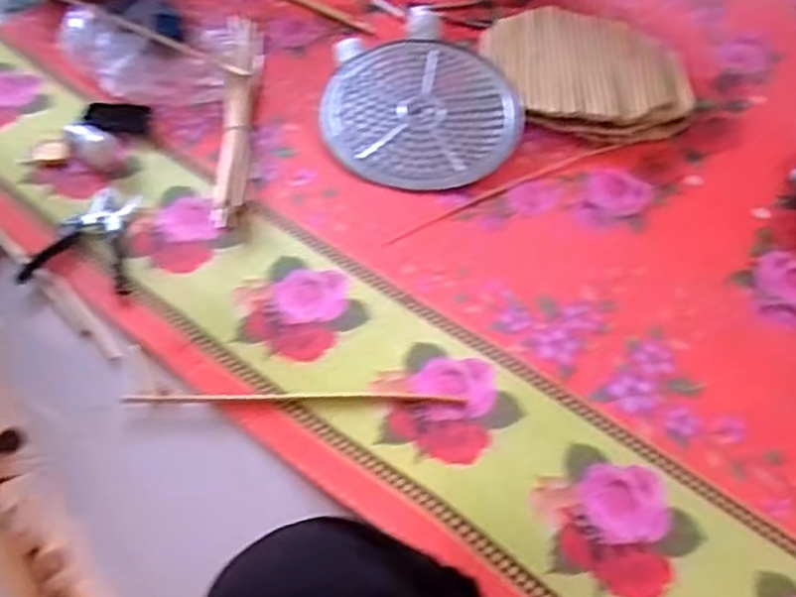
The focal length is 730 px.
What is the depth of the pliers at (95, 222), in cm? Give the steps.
Edges: (15, 277), (131, 290)
True span across the view ≈ 16.0 cm
Span in pixels = √((131 − 15)² + (290 − 277)²) = 117 px
Distance from the camera = focal length × true span / span in pixels = 730 × 16.0 / 117 = 99.8 cm
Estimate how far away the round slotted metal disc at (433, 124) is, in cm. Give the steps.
Edges: (318, 115), (523, 115)
True span across the view ≈ 33.4 cm
Span in pixels = 523 − 318 = 205 px
Distance from the camera = focal length × true span / span in pixels = 730 × 33.4 / 205 = 118.9 cm
